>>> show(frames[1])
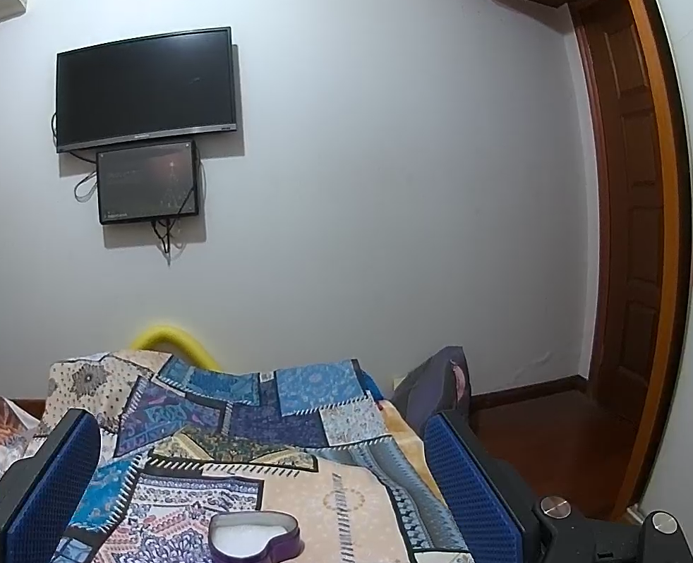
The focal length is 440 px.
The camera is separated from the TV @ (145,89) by 55.5 inches.
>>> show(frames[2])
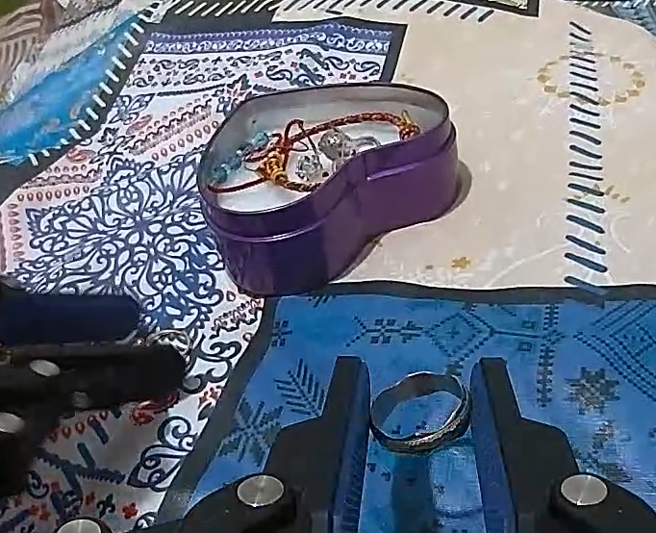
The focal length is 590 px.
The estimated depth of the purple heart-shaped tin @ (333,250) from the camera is 7.9 inches.
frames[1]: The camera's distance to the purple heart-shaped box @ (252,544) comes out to 15.1 inches.
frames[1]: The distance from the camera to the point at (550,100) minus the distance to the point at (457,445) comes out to 69.1 inches.
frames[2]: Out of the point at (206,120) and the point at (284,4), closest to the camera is the point at (206,120).
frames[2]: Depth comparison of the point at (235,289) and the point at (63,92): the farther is the point at (63,92).
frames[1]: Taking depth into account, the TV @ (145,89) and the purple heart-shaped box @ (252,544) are 62.1 inches apart.
